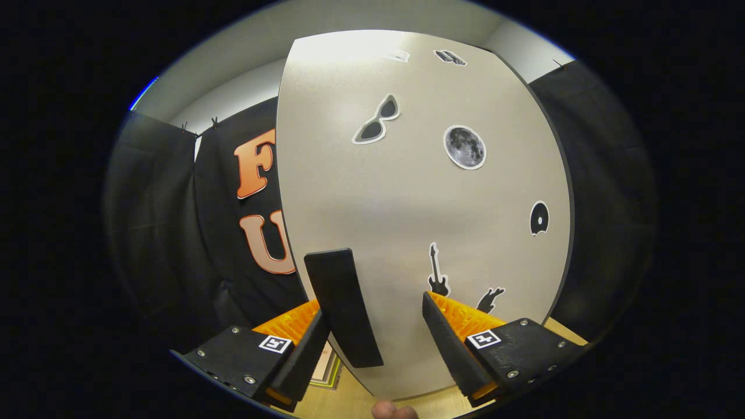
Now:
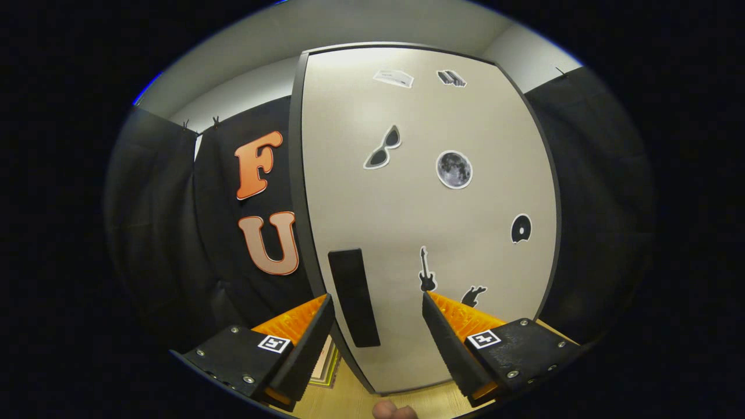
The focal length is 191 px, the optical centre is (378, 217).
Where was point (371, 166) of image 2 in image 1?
[362, 140]
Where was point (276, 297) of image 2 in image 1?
[279, 296]
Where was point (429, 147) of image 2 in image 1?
[433, 120]
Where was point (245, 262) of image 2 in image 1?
[248, 261]
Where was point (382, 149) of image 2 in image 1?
[376, 120]
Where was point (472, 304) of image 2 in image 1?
[489, 308]
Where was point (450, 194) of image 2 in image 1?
[462, 174]
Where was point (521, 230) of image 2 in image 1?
[540, 220]
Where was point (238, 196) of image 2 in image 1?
[239, 196]
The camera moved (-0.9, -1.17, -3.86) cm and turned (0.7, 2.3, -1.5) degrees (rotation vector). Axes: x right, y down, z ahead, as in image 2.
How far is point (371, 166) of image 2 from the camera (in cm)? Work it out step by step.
Match in image 1: (362, 140)
Lens distortion: too large to triangulate
Estimated depth ≈ 18.8 cm
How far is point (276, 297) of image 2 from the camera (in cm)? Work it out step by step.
Match in image 1: (279, 296)
Lens distortion: too large to triangulate
Estimated depth ≈ 70.4 cm
